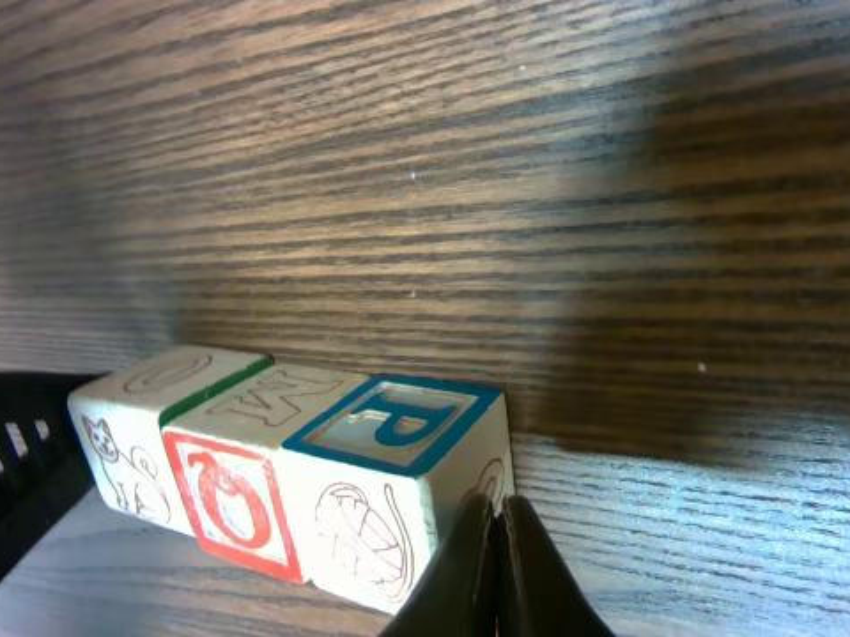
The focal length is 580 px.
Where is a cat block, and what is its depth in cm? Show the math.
Pixel: (131, 400)
Edge pixels: (110, 507), (186, 345)
Span in the image = √((186 − 110)² + (507 − 345)²) = 179 px
True span ≈ 3.9 cm
Distance = focal length × true span / span in the image = 580 × 3.9 / 179 = 12.6 cm
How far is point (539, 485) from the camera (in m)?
0.11
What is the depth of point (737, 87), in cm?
7.5
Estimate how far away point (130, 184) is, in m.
0.13
